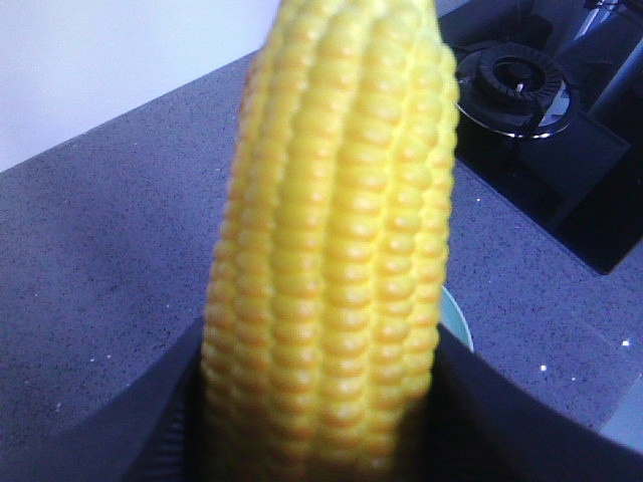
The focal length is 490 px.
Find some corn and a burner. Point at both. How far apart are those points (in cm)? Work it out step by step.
Corn: at (319, 340), depth ≈ 8.2 cm
Burner: at (516, 94), depth ≈ 62.7 cm
Gap across the image ≈ 31.3 cm
Depth gap = 62.7 - 8.2 = 54.5 cm
Straight-line distance = √(gap across the image² + depth gap²) = √(31.3² + 54.5²) = 62.8 cm
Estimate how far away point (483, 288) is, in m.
0.516
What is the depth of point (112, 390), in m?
0.436
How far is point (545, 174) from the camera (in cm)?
60.3
